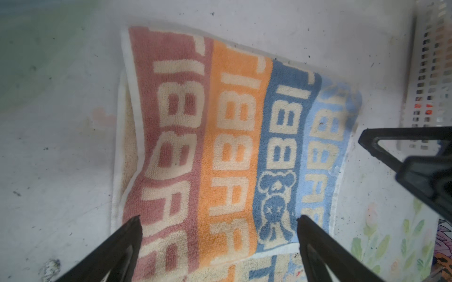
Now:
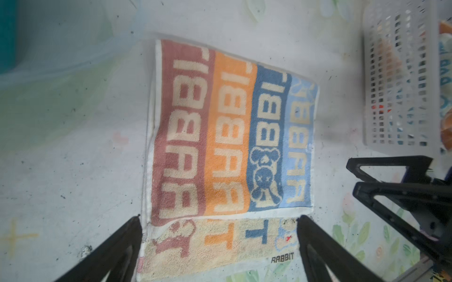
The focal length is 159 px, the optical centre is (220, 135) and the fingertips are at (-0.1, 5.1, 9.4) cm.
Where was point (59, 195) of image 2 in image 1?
[11, 191]
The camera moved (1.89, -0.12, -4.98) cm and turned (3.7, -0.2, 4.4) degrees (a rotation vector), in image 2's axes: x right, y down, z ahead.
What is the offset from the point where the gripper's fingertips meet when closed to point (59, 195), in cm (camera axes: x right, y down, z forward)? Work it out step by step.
Same point in image 1: (11, 191)
Lens distortion: small
Corrected for the turn = (11, 191) rotated by (-3.7, 0.2, -4.4) degrees = (12, 219)
Shift in x = 12 - 59 = -47 px
Pixels from centre = 12 - 220 = -208 px
Depth = (focal length * move right - pixels from centre * move ahead) / shift = (159 * 1.89 - (-208) * (-4.98)) / (-47) = (300.51 - 1035.84) / (-47) = -735.33 / (-47) = 15.6 cm
Right of the camera ≈ -15.8 cm
Down from the camera ≈ 5.6 cm
From the fingertips = (right, down, depth) - fingertips = (-15.8, 5.6, 15.6) - (-0.1, 5.1, 9.4) = (-15.7, 0.5, 6.2) cm
Would the fingertips close on that exact spot? no
